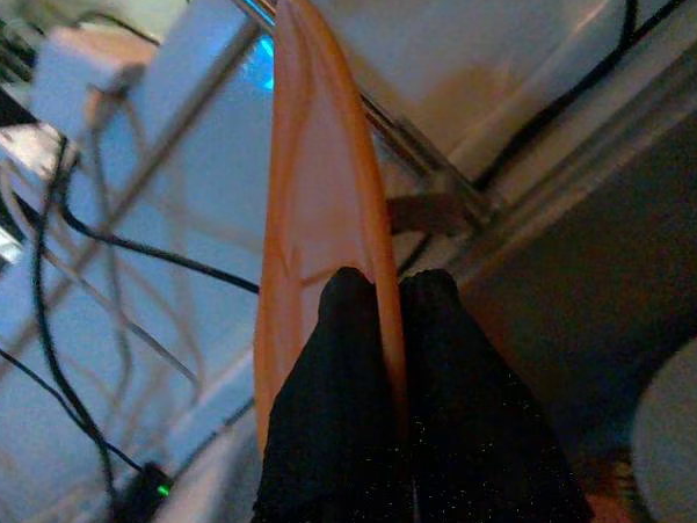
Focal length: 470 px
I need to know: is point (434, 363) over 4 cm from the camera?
Yes.

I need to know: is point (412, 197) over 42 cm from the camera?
No.

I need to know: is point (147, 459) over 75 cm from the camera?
No.

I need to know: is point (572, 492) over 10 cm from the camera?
No.

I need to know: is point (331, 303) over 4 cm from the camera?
Yes.

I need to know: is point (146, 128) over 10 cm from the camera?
Yes.

